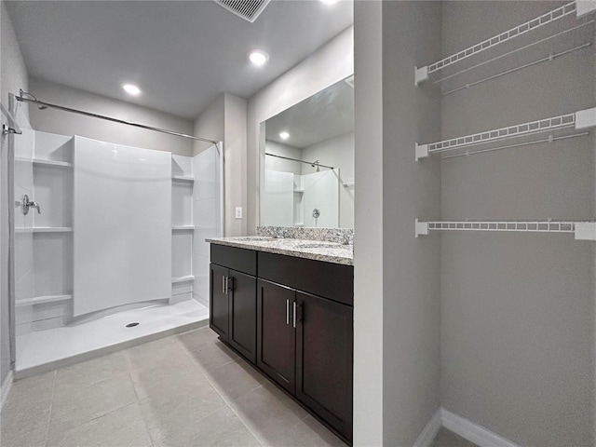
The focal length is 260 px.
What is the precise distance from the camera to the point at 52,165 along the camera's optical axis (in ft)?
7.94

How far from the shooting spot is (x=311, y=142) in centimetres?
207

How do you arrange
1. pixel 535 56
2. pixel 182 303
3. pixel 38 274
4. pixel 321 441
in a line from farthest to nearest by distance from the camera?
1. pixel 182 303
2. pixel 38 274
3. pixel 321 441
4. pixel 535 56

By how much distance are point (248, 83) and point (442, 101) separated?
1.86 m

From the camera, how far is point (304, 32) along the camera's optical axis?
5.95ft

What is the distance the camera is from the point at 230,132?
8.70 feet

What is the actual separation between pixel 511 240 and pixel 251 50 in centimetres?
213

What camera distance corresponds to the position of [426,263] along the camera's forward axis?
3.80ft

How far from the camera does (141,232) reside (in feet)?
9.39

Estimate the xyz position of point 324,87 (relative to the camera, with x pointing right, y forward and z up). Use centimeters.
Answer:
(20, 194, 103)

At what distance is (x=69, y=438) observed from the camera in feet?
3.95

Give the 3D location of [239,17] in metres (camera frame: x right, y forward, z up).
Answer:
(-0.38, 1.68, 1.36)

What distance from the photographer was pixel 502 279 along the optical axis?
109 cm

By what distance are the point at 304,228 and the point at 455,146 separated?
53.3 inches

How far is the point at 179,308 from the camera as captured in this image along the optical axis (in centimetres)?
288

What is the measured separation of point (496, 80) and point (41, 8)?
2.65 meters

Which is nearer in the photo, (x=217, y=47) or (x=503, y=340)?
(x=503, y=340)

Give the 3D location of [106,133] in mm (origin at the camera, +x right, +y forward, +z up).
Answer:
(-2116, 2824, 994)

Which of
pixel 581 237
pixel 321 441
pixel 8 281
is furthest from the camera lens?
pixel 8 281

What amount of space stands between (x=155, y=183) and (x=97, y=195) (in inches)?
21.8

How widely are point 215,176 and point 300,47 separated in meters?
1.47

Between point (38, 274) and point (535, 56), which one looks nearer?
point (535, 56)

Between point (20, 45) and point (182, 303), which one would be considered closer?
point (20, 45)
